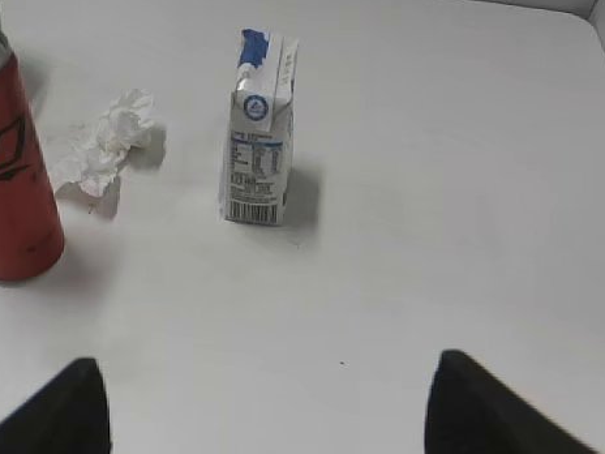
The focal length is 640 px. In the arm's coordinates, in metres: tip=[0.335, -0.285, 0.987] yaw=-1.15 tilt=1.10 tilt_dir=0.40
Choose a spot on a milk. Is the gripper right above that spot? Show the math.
Milk: pixel (261, 129)
Going straight down, the gripper lands: below the picture
Error right in the picture ~ 0.003 m
Error up in the picture ~ 0.232 m
Picture right, in the arm's axes = (cos(yaw), sin(yaw)) = (cos(-1.15), sin(-1.15)) = (0.408, -0.913)
Picture up, in the arm's axes = (-sin(yaw), cos(yaw)) = (0.913, 0.408)
Move = error right * picture right + error up * picture up = 0.003 * (0.408, -0.913) + 0.232 * (0.913, 0.408) = (0.213, 0.092) m
Goal = tip + move = (0.335, -0.285) + (0.213, 0.092) = (0.548, -0.193) m
Distance to move = sqrt(0.213**2 + 0.092**2) = 0.232 m
Lined up (within 0.02 m)? 0.232 >= 0.02, so no
